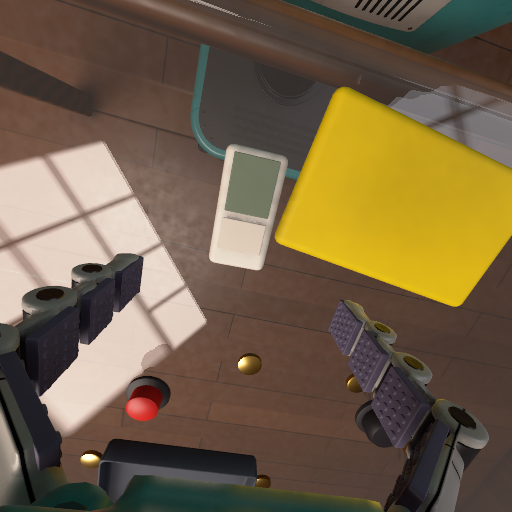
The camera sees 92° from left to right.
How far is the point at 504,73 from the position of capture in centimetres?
89.5

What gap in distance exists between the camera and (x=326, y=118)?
0.201 meters

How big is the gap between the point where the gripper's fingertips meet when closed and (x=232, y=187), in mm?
106

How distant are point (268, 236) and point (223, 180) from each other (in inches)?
2.55

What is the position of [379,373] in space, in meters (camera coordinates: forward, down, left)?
(0.110, 0.052, -0.055)

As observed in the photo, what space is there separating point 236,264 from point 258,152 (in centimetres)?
10.3

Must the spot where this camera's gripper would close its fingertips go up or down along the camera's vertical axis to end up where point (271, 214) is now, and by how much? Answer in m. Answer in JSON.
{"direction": "up", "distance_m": 0.061}

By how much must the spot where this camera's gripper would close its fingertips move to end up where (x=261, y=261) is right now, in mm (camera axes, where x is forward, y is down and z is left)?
(94, -18, -13)

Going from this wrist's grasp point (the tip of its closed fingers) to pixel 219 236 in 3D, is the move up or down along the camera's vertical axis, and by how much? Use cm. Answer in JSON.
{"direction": "up", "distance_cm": 4.1}

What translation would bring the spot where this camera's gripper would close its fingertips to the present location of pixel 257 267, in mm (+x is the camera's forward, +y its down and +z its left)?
(95, -12, -10)

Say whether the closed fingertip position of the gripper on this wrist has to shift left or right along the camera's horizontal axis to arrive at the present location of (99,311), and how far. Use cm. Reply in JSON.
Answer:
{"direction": "left", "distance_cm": 5.5}

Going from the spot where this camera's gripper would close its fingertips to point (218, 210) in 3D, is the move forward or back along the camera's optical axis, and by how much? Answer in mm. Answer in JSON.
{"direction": "forward", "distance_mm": 77}

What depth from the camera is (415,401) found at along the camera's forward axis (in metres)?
0.086

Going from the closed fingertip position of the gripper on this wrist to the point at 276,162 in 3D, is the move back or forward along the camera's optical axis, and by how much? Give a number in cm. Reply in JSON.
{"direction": "forward", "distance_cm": 6.1}

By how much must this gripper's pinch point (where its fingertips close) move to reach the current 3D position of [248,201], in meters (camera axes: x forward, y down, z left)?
(0.071, -0.071, -0.001)

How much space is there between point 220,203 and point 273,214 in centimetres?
4.9

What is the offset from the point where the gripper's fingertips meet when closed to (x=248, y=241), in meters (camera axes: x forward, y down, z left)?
(0.083, -0.037, -0.001)

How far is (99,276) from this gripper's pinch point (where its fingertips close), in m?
0.074

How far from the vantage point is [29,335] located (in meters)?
0.070

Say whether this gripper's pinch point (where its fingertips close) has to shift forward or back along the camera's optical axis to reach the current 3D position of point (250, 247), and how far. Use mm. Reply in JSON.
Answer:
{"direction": "forward", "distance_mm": 85}
